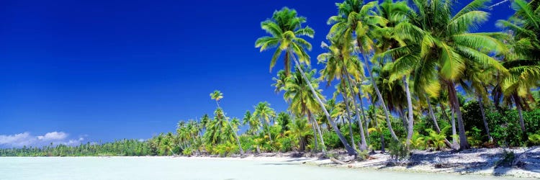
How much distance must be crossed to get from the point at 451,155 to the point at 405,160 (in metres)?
2.37

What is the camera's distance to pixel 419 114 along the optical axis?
33.4 meters

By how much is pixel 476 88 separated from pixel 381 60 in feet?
17.1

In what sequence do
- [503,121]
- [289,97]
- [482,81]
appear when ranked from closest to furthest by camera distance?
[482,81], [503,121], [289,97]

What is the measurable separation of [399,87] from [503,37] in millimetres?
11048

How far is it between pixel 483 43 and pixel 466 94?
8.39 m

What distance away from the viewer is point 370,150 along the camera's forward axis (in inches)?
989

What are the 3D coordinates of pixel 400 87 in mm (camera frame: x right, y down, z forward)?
(10198, -197, 24875)

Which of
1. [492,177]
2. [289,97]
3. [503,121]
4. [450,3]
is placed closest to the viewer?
[492,177]

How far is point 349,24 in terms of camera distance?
67.8 ft

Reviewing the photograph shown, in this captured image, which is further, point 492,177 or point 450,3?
point 450,3

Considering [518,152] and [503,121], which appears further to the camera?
[503,121]

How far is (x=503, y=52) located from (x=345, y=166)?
35.4 ft

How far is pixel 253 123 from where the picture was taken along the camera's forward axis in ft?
190

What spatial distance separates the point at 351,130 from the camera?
28.4 metres

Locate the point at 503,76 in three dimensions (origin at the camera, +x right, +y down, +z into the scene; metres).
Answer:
(9.72, -0.55, 13.26)

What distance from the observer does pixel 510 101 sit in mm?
19922

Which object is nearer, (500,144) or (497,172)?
(497,172)

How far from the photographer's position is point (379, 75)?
25.9 m

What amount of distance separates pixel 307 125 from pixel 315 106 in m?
7.92

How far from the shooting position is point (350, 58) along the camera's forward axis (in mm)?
24156

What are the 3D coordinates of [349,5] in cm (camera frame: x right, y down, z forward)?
(525, -558, 2103)

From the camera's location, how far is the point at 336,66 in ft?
79.8
